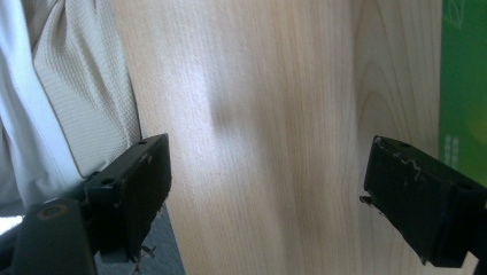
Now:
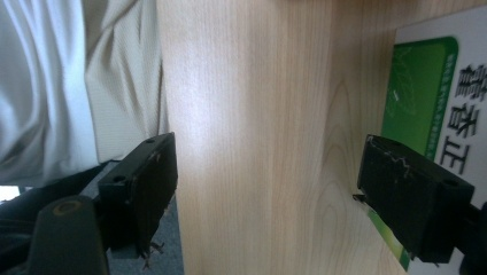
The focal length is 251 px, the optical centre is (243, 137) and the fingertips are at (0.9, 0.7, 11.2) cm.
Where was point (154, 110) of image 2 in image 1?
[130, 105]
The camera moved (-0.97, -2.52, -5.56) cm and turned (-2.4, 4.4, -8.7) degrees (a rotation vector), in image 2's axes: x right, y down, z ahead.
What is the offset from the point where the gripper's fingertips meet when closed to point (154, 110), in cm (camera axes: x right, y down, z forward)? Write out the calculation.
In image 1: (130, 105)
Lens distortion: small
Corrected for the turn = (130, 105) rotated by (2.4, -4.4, 8.7) degrees = (112, 74)
Shift in x = 112 - 154 = -42 px
Pixels from centre = 112 - 243 = -131 px
Depth = (focal length × move right - pixels from centre × move ahead) / shift = (251 × (-0.97) - (-131) × (-5.56)) / (-42) = (-243.47 - 728.36) / (-42) = -971.83 / (-42) = 23.1 cm
Right of the camera = (x - centre x) × depth / focal length = (154 - 243) × 23.1 / 251 = -8.2 cm
Down from the camera = (y - centre y) × depth / focal length = (110 - 137) × 23.1 / 251 = -2.5 cm
From the fingertips = (right, down, depth) - fingertips = (-8.2, -2.5, 23.1) - (0.9, 0.7, 11.2) = (-9.1, -3.2, 11.9) cm
Would closing now pinch that exact spot? no
